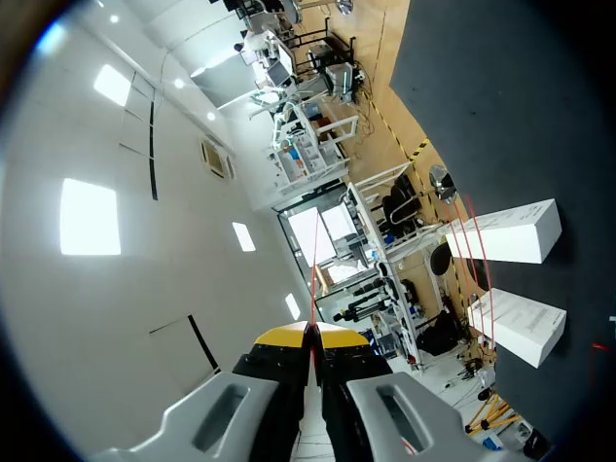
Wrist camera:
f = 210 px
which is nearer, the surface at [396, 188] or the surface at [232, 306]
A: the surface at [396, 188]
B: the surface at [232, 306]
A: the surface at [396, 188]
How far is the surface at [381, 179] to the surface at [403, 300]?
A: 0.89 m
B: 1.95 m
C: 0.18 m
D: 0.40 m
B: 1.95 m
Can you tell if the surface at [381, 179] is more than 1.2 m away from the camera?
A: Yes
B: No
A: Yes
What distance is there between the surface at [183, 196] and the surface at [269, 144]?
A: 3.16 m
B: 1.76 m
A: 3.16 m
